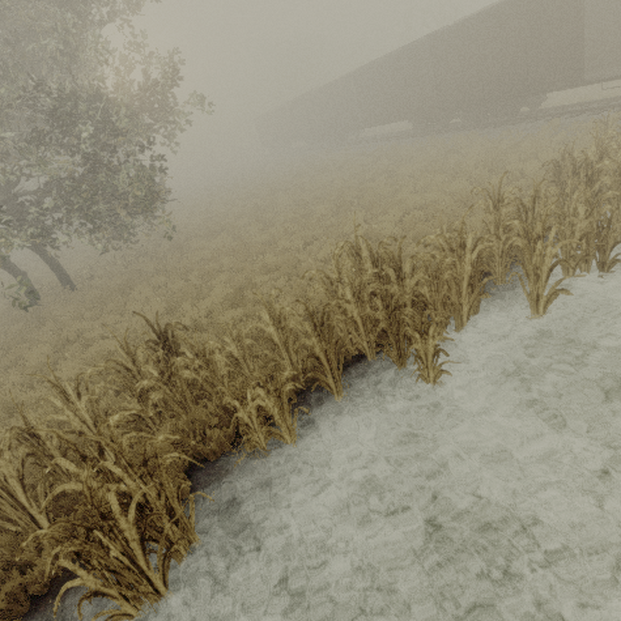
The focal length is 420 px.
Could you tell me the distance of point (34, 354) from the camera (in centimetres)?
1074

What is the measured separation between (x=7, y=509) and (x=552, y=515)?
610cm

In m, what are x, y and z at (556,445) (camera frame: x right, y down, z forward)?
(2.86, 1.57, 4.60)

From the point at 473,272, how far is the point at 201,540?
5.33 meters

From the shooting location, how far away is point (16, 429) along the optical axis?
506 cm

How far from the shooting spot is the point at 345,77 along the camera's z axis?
30908mm

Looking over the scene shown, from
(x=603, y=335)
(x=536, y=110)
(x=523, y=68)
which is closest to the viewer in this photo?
(x=603, y=335)

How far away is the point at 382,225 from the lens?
11921mm

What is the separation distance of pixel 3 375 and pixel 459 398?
10249 millimetres

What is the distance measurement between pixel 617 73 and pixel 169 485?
758 inches

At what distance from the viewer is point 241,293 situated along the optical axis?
11004 millimetres

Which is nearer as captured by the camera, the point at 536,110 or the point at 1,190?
the point at 1,190

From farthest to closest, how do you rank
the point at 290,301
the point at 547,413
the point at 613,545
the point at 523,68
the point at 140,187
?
the point at 523,68 > the point at 140,187 > the point at 290,301 > the point at 547,413 > the point at 613,545

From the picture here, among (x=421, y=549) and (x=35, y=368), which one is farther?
(x=35, y=368)

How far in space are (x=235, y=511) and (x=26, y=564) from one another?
2.50m

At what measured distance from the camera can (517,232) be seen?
7316 mm

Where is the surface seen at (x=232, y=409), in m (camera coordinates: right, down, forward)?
(-1.17, 1.53, 6.37)

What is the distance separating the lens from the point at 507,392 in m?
5.52

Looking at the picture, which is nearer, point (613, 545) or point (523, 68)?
point (613, 545)

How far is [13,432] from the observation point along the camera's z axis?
16.8 feet

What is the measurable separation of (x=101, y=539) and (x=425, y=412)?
3.99 meters

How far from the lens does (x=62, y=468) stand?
5540 mm

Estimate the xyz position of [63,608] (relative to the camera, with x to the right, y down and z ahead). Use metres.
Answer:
(-2.66, 3.24, 4.51)
